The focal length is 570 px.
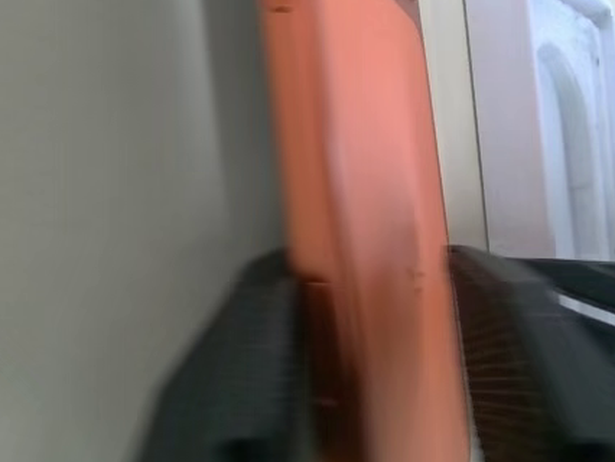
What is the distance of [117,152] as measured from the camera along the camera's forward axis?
0.087 meters

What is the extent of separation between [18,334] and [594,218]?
20.9cm

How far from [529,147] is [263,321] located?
12.8 centimetres

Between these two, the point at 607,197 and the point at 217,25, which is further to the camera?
the point at 607,197

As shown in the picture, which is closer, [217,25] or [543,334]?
[543,334]

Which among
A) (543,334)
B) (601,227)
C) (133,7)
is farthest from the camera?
(601,227)

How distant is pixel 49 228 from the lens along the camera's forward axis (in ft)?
0.262

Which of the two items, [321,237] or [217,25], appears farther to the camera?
[217,25]

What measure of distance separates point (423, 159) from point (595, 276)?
4.9 cm

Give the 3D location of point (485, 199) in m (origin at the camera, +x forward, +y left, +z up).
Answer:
(0.177, -0.056, 0.010)

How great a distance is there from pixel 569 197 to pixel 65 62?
188 millimetres

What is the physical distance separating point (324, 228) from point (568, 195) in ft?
0.542

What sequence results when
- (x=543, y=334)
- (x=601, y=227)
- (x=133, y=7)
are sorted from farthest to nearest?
(x=601, y=227) > (x=133, y=7) > (x=543, y=334)

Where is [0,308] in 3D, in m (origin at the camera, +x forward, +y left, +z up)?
(0.076, 0.040, -0.010)

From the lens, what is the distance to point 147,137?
91 mm

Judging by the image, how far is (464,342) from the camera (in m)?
0.086

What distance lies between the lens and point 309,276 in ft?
0.259

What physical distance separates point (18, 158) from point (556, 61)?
0.193 metres

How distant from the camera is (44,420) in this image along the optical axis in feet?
0.265

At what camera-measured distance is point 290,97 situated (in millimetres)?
78

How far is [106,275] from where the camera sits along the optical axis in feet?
0.279

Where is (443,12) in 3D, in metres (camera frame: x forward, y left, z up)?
(0.175, -0.043, 0.068)

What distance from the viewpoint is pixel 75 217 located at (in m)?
0.082
